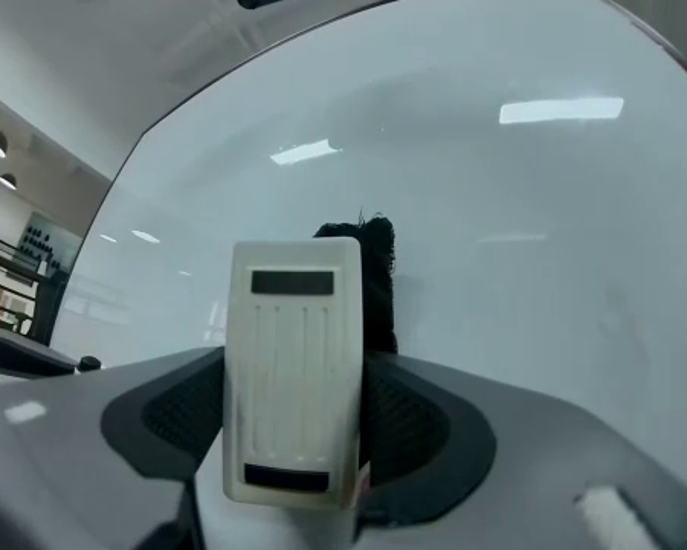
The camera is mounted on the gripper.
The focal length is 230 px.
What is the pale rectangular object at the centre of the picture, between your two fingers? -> A whiteboard eraser
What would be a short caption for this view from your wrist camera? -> Gripper holding an eraser at a whiteboard
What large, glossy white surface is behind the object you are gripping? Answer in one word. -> Whiteboard
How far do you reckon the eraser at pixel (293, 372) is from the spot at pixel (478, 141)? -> 6.5 in
